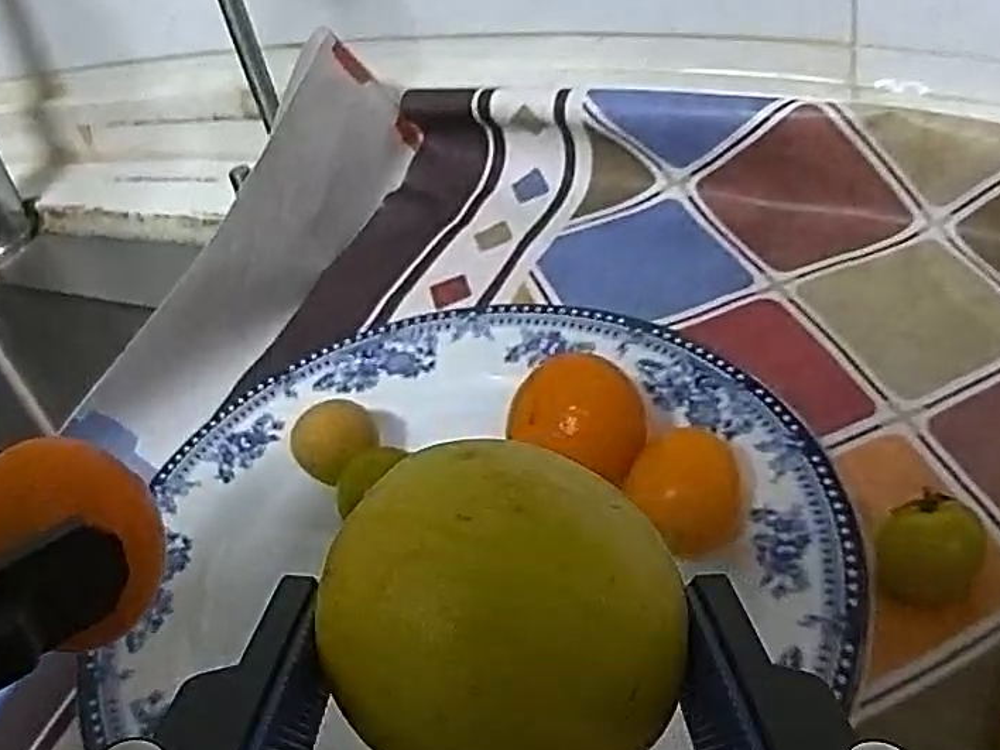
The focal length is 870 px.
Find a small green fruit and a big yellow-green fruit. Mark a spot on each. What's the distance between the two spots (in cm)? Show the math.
Small green fruit: pixel (932, 538), depth: about 19.7 cm
Big yellow-green fruit: pixel (502, 609), depth: about 9.9 cm
Gap in the image plane: about 10.9 cm
Depth gap = 19.7 - 9.9 = 9.8 cm
Distance = sqrt(gap in the image plane^2 + depth gap^2) = sqrt(10.9^2 + 9.8^2) = 14.7 cm
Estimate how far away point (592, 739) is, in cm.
10.0
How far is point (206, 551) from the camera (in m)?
0.26
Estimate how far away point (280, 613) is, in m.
0.11
